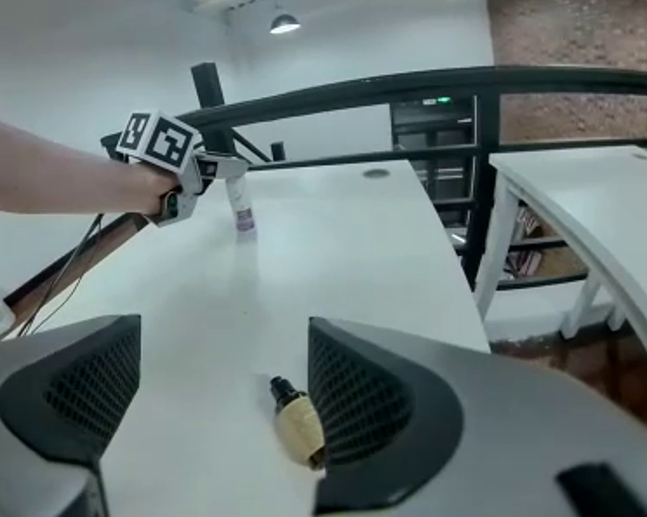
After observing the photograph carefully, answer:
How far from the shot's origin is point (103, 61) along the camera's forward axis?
1514 mm

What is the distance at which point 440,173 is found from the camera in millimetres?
5989

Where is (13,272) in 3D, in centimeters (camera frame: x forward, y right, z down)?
(114.8, -229.0, 30.1)

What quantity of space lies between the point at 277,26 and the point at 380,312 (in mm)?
4738

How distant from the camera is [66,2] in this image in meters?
0.86

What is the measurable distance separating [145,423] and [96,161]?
0.948ft

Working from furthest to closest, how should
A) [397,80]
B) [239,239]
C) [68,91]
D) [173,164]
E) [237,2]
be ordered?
1. [237,2]
2. [68,91]
3. [397,80]
4. [239,239]
5. [173,164]

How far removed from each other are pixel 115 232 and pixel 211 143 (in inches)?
59.03

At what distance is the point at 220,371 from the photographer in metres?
0.25

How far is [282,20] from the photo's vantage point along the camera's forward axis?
3.14 meters

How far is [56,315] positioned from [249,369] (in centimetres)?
32.6

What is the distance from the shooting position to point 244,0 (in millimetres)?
3530

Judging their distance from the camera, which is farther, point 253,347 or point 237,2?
point 237,2

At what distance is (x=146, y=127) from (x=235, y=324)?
0.26 m

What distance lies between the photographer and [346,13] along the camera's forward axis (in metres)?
3.94

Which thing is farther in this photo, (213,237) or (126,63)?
(126,63)

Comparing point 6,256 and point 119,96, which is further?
point 119,96

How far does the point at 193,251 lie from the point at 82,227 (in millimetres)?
2376

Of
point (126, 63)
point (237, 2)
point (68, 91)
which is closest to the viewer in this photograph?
point (68, 91)

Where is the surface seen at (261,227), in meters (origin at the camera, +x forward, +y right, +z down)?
(0.485, -0.113, -0.057)

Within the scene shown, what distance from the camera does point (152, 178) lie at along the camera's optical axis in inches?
10.45

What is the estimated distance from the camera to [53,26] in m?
0.86

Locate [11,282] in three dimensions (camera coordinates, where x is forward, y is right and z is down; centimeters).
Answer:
(114.5, -229.9, 39.0)
